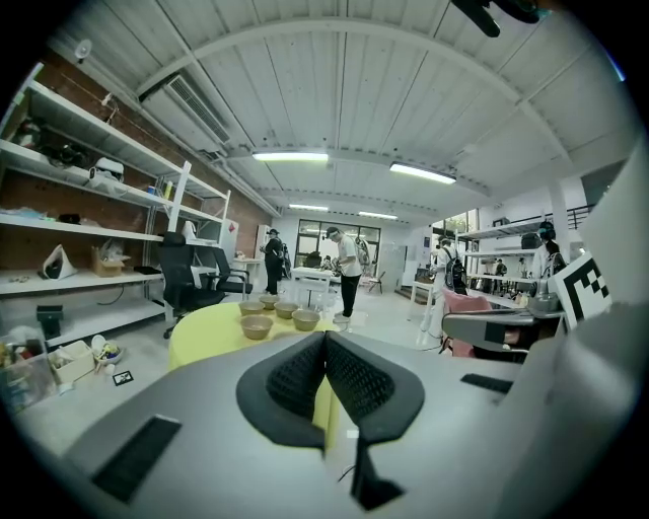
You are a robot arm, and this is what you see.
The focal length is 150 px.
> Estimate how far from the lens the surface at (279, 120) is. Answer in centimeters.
Roughly 183.6 centimeters from the viewpoint.
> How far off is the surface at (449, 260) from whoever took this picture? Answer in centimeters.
Around 196.4 centimeters.
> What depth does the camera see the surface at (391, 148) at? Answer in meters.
Its depth is about 2.191 meters.
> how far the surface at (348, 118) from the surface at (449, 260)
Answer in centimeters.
roughly 256.0 centimeters
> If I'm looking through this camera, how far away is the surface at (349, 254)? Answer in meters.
2.294 meters, roughly.
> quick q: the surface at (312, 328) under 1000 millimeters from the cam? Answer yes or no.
Yes.
